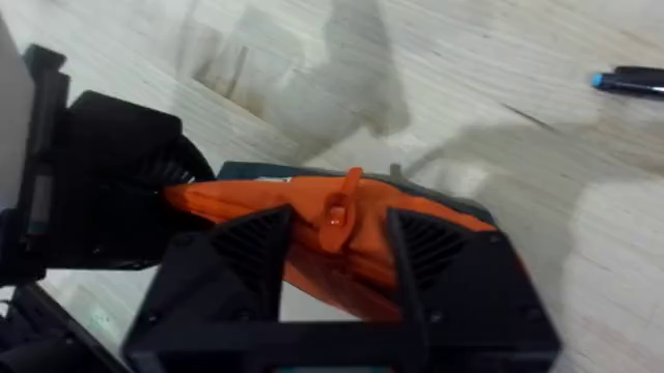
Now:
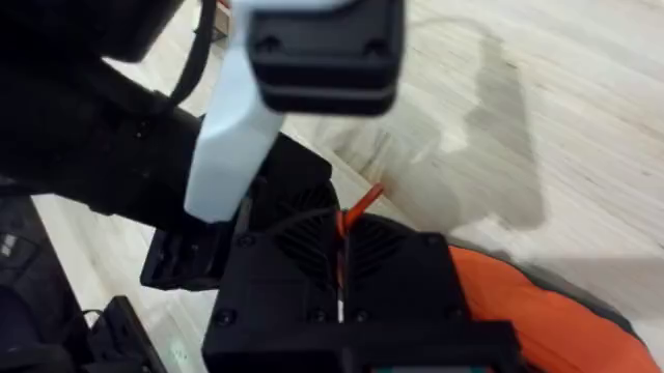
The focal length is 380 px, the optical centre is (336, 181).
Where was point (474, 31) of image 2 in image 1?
out of view
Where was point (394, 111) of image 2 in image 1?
[246, 19]
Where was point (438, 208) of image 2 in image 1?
[307, 116]
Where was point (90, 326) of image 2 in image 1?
[4, 316]
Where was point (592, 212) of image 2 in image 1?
[445, 87]
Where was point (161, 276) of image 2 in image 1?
moved
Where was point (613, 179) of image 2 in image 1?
[459, 49]
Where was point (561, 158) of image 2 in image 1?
[411, 37]
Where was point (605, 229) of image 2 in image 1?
[457, 101]
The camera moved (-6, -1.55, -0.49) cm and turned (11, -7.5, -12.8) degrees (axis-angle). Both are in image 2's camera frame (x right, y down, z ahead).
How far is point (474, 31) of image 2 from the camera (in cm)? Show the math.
Same point in image 1: out of view, so can't triangulate
Estimated depth ≈ 32.6 cm
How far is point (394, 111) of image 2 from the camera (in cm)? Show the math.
Same point in image 1: (246, 19)
Lens distortion: small
Without the rotation = (246, 19) rotated by (-11, 7.5, 12.8) degrees = (328, 92)
Shift in x = 328 - 394 = -66 px
Pixels from centre = 328 - 336 = -8 px
Depth = (focal length * move right - pixels from centre * move ahead) / shift = (380 * (-6) - (-8) * (-0.49)) / (-66) = (-2280 - 3.92) / (-66) = -2283.92 / (-66) = 34.6 cm
